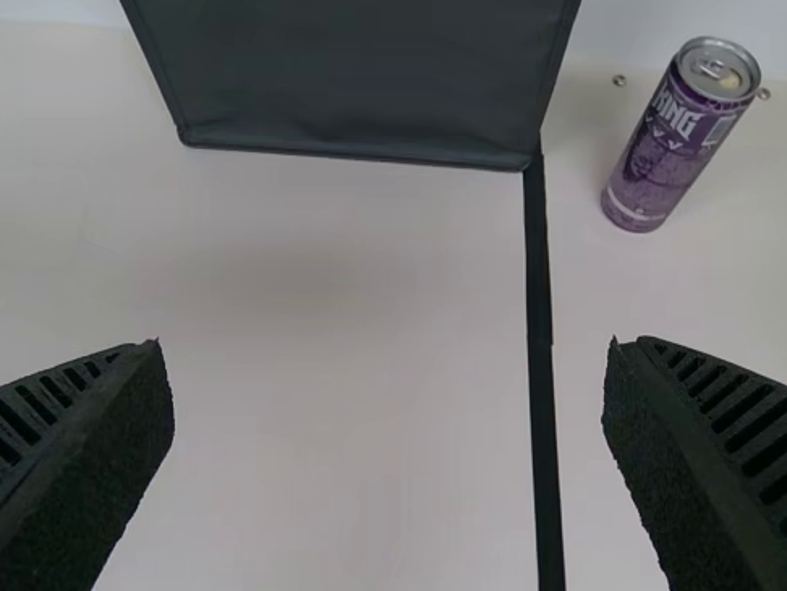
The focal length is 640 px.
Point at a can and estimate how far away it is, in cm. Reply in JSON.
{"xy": [677, 149], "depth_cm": 42.8}
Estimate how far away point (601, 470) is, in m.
0.436
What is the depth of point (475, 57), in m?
0.436
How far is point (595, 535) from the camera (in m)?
0.418
